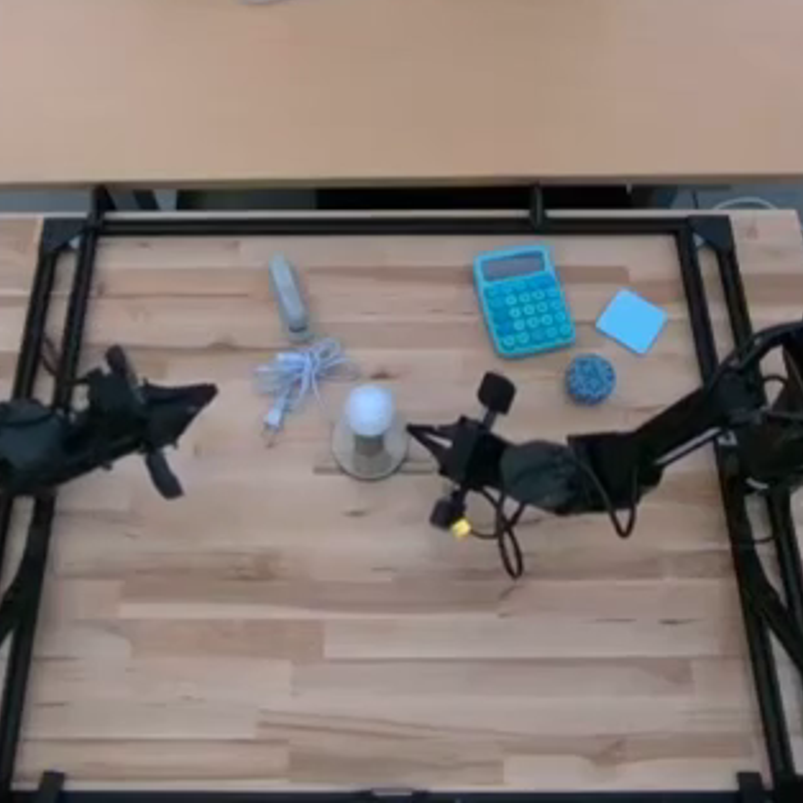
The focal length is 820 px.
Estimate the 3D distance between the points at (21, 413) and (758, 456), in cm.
76.8
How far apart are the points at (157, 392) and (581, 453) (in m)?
0.455
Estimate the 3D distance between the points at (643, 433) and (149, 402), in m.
0.515
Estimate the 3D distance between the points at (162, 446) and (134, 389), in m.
0.074
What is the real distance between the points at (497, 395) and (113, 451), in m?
0.419
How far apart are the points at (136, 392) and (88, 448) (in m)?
0.084
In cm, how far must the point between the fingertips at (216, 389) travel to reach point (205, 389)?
1.3
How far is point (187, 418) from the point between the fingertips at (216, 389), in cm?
4.3
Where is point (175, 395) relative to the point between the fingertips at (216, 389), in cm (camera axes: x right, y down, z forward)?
-4.1, 0.5, -1.6
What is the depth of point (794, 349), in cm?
69.5
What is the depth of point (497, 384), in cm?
91.1
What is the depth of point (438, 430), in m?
0.943
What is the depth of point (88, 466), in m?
0.853
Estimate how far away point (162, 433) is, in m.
0.855
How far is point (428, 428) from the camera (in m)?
0.951
